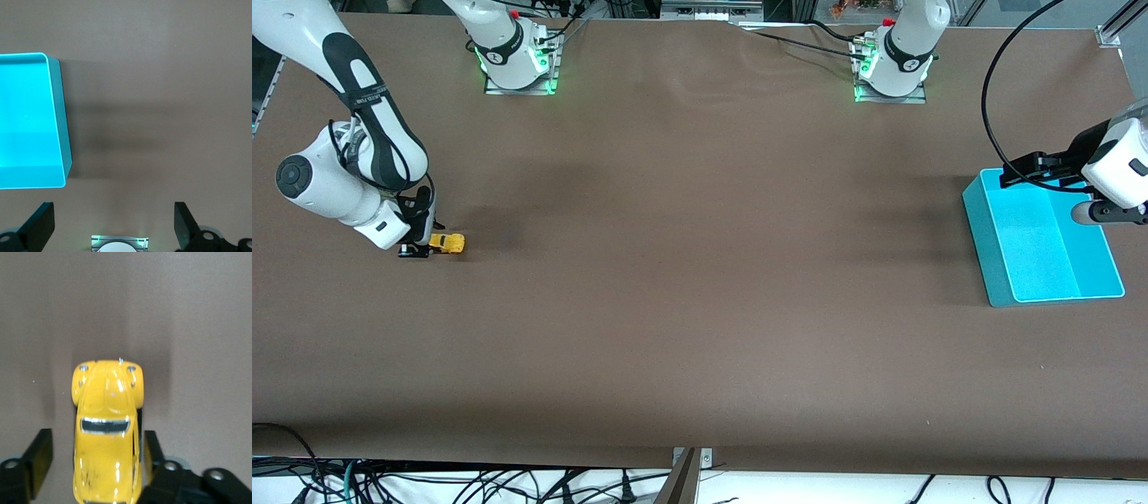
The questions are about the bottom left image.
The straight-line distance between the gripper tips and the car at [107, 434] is 1.4 in.
